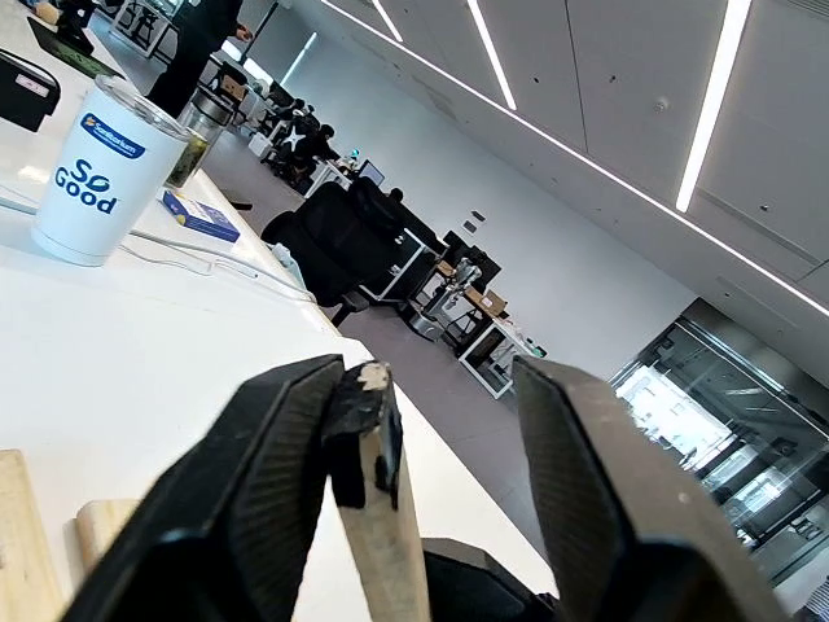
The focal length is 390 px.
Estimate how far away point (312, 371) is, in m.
0.077
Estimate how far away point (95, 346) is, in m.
0.331
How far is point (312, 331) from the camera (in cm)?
67.0
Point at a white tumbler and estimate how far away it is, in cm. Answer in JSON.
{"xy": [97, 175], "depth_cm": 35.9}
